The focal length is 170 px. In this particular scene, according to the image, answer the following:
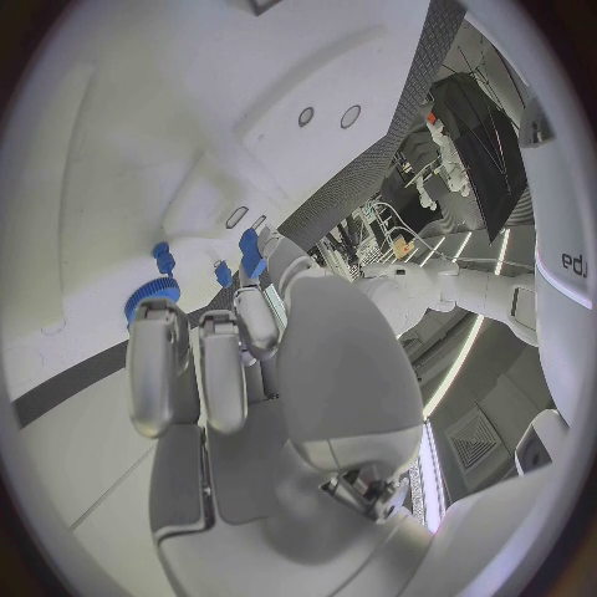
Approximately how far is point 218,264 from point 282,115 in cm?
16.4

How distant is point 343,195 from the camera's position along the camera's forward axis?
0.324 metres

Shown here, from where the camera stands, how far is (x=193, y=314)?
1.012 feet

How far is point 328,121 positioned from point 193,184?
0.105m

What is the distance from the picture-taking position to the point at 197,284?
20.6 centimetres

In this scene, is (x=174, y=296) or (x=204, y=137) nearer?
(x=204, y=137)

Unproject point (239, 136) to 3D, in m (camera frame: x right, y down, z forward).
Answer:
(-0.030, -0.074, 0.076)

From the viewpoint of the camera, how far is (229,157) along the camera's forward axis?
0.276ft

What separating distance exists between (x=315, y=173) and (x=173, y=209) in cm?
14.4

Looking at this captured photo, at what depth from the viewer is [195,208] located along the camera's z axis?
98 millimetres

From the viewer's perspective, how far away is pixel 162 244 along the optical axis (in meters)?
0.101

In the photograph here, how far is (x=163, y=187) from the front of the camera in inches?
2.68

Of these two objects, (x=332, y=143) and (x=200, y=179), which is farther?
(x=332, y=143)

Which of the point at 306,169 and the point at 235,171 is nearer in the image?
the point at 235,171

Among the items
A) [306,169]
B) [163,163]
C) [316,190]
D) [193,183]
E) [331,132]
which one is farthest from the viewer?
[316,190]

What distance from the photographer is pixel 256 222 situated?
171 mm

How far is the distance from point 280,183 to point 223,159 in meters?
0.071

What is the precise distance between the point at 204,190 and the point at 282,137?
59 mm

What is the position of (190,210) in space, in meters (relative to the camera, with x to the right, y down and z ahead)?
(-0.070, -0.049, 0.097)

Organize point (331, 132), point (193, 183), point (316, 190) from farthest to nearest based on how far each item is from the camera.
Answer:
1. point (316, 190)
2. point (331, 132)
3. point (193, 183)

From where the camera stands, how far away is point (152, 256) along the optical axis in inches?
4.00

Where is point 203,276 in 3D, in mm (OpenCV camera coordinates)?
(-117, -24, 202)

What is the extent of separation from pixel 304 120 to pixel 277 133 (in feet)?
0.066
